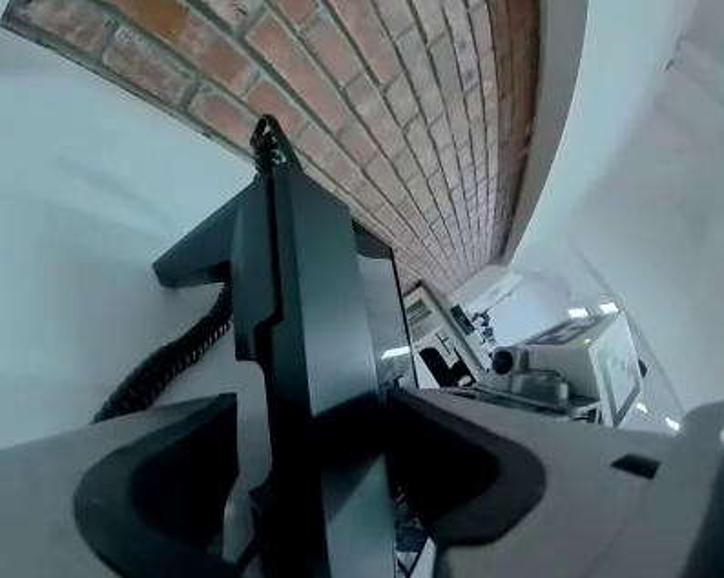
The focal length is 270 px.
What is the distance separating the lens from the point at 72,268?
0.088 metres

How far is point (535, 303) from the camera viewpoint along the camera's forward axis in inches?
132.30

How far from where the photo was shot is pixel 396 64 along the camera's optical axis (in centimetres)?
39.1

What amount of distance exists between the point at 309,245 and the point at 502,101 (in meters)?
0.857

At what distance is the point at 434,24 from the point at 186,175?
48.0 centimetres

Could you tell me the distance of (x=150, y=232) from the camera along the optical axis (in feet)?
0.486

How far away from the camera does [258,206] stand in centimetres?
8.4

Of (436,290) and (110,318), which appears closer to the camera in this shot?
(110,318)

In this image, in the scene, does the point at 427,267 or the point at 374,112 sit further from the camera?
the point at 427,267

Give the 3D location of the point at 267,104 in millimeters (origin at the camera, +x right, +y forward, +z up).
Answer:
(-129, 331, 268)

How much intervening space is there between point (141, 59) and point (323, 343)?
0.369 m

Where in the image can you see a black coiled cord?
(163, 372)

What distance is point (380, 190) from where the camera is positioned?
0.682 metres

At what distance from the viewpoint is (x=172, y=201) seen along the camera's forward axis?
18.5 cm

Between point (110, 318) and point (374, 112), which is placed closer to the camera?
point (110, 318)

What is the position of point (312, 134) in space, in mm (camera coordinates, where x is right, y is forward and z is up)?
(-78, 423, 266)

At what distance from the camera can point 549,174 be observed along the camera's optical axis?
945 millimetres

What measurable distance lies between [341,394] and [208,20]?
1.266 ft
